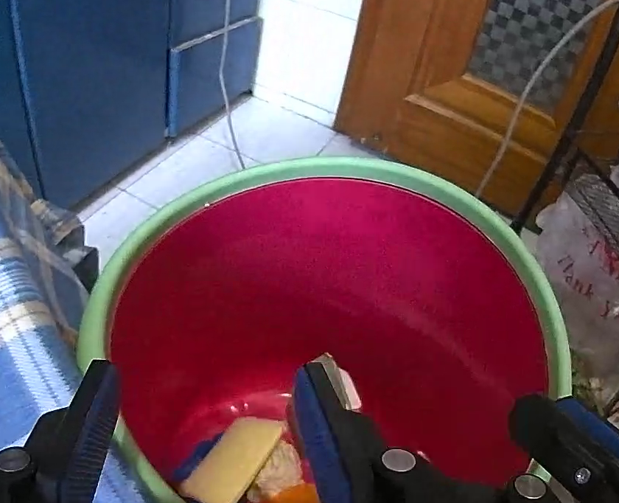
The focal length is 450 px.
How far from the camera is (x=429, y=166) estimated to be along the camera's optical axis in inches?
47.46

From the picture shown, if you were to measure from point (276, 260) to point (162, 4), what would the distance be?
2.474 ft

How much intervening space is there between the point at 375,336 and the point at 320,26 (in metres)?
1.044

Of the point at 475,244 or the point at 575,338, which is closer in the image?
the point at 475,244

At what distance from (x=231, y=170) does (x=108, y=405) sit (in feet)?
3.401

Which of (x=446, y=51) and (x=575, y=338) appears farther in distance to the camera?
(x=446, y=51)

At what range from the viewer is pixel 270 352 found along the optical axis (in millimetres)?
372

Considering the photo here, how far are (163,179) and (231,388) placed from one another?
75.3 cm

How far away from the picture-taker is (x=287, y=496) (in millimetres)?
309

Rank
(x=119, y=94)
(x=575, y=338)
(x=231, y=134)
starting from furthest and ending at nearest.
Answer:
1. (x=231, y=134)
2. (x=119, y=94)
3. (x=575, y=338)

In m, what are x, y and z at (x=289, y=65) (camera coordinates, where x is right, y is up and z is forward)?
(-0.040, 0.545, 1.260)

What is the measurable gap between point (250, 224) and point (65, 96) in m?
0.618

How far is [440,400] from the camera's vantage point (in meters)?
0.313

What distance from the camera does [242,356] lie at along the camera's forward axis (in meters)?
0.363

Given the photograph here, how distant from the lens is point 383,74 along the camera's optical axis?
110.0 centimetres

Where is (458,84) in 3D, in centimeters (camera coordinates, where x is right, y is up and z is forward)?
(38.7, 40.6, 104.0)

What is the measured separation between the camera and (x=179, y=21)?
2.880ft

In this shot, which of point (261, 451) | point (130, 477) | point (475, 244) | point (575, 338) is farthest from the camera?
point (575, 338)

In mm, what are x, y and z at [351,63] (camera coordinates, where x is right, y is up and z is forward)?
(129, 491, 1133)

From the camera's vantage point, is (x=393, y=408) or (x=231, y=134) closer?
(x=393, y=408)

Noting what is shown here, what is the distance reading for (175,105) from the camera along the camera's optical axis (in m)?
1.015

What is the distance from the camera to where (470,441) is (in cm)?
27.0

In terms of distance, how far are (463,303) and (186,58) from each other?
0.911 meters
